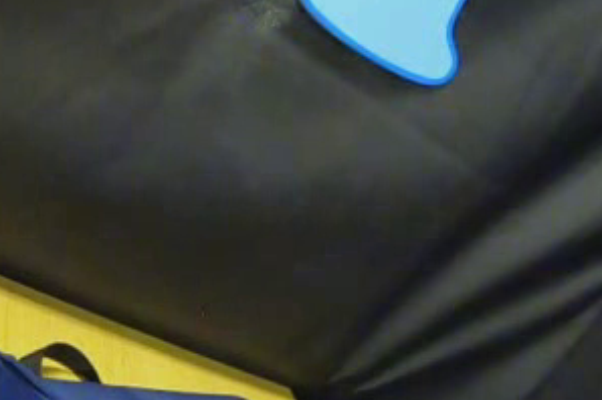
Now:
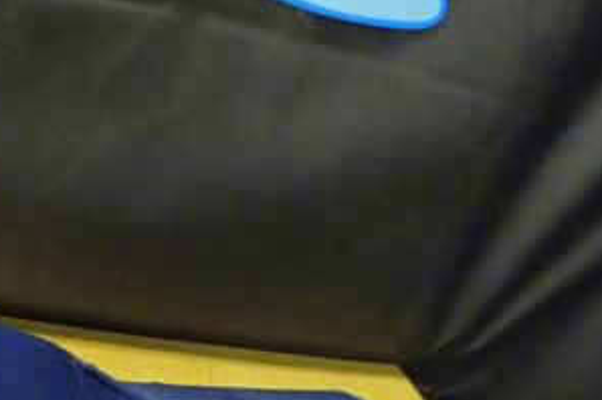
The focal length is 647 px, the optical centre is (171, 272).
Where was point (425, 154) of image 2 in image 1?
[385, 196]
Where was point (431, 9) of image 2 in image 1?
[441, 68]
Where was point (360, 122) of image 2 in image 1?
[339, 150]
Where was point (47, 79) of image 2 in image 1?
[68, 24]
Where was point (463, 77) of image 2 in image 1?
[445, 139]
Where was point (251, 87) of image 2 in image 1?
[255, 90]
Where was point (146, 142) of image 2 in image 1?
[138, 112]
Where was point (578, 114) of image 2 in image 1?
[530, 198]
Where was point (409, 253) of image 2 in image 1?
[336, 283]
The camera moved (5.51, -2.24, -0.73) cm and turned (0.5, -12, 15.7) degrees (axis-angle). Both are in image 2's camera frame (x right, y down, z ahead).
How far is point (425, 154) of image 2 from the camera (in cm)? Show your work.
Match in image 1: (385, 196)
Lens distortion: too large to triangulate
Depth by eye ≈ 49.6 cm
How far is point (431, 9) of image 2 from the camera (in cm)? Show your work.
Match in image 1: (441, 68)
Lens distortion: too large to triangulate
Depth by eye ≈ 44.3 cm
